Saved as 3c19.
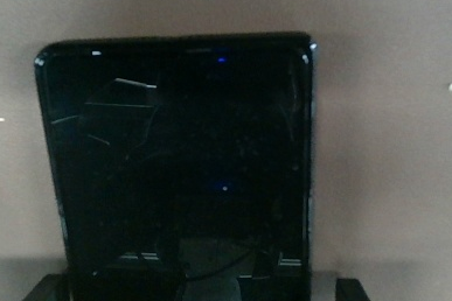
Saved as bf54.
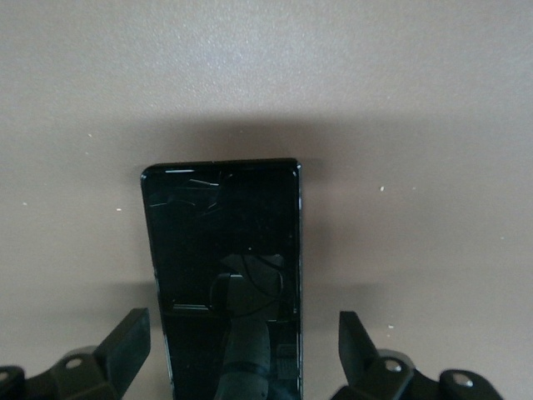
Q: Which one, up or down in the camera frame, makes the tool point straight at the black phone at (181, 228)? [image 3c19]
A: Camera frame says up.
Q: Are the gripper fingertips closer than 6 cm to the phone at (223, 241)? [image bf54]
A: Yep.
